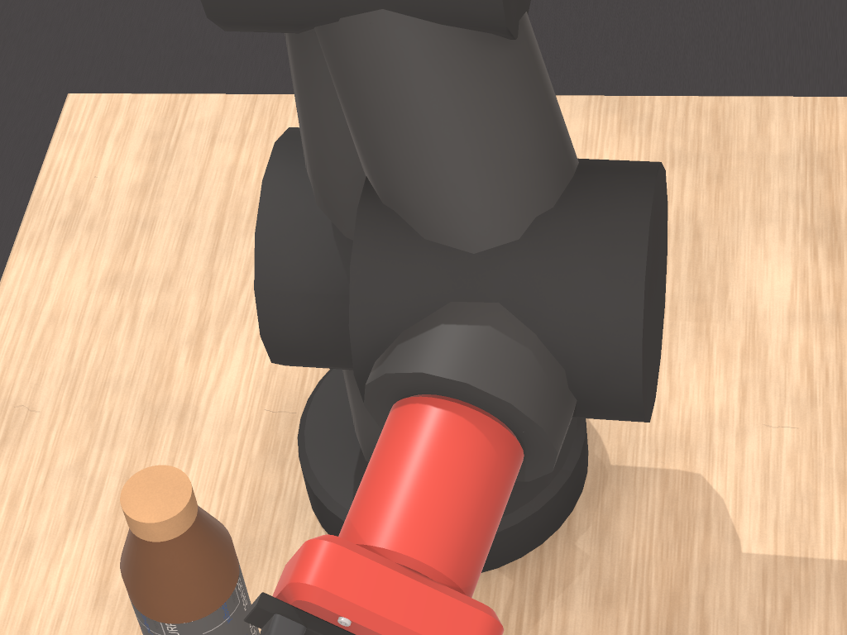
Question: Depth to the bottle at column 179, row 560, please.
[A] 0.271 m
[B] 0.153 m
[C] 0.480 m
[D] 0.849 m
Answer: D

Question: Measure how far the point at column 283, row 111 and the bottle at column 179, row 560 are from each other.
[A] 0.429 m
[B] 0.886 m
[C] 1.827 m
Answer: A

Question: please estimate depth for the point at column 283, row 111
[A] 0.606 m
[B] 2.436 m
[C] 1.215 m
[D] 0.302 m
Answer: C

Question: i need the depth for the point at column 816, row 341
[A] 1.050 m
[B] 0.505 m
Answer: A

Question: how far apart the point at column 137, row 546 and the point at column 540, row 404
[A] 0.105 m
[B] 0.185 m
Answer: B

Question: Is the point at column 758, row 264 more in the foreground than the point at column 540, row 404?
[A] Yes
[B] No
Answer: B

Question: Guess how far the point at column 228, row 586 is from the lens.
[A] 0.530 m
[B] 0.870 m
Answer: B

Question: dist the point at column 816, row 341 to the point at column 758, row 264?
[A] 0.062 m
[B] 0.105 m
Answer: A

